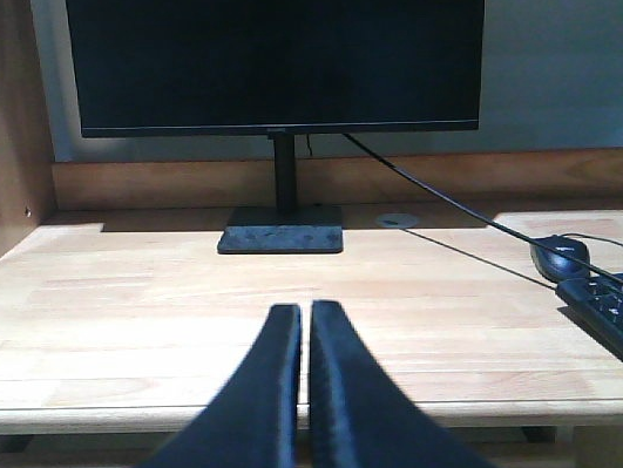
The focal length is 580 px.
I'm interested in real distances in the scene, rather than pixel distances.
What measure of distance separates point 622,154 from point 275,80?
0.586 meters

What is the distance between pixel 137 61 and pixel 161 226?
0.249 meters

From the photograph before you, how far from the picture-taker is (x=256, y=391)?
0.277ft

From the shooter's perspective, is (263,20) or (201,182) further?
(201,182)

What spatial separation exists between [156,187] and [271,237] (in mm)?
253

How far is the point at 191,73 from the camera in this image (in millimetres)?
782

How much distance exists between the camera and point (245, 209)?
3.064 ft

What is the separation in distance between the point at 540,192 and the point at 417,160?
216mm

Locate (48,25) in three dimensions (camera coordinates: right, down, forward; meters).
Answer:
(-0.413, -0.329, 0.899)

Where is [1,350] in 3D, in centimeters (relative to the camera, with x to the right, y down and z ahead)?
(-30.2, 11.3, 57.7)

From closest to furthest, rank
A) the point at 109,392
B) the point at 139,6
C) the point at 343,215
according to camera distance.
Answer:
the point at 109,392 < the point at 139,6 < the point at 343,215

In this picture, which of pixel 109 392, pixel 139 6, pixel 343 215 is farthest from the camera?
pixel 343 215

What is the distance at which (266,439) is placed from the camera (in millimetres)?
72

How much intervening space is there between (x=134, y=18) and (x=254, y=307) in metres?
0.420

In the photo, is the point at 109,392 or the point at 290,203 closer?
the point at 109,392

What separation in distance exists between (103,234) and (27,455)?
0.391 metres

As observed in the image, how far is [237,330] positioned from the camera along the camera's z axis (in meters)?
0.607

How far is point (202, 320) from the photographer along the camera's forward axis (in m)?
0.625

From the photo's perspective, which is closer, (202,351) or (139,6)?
(202,351)

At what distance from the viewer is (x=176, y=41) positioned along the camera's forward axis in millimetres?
767

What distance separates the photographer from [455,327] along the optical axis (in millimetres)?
606

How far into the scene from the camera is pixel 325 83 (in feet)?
2.582

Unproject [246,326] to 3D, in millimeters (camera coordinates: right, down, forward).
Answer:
(-67, 97, 614)
